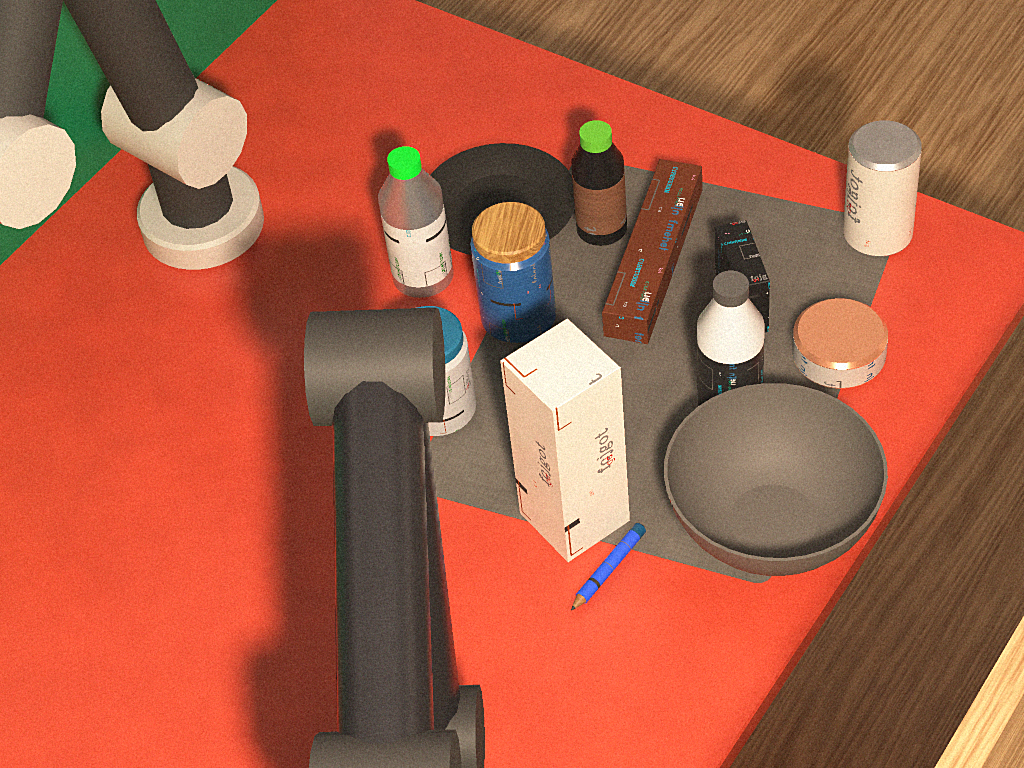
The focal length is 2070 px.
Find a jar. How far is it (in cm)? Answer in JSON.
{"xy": [513, 272], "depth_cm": 185.3}
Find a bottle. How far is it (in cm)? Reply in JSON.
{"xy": [415, 226], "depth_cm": 190.7}
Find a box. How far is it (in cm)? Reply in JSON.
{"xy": [567, 438], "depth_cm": 165.0}
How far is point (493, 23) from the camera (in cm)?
322.8
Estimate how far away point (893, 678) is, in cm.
243.2
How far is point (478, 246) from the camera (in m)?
1.851
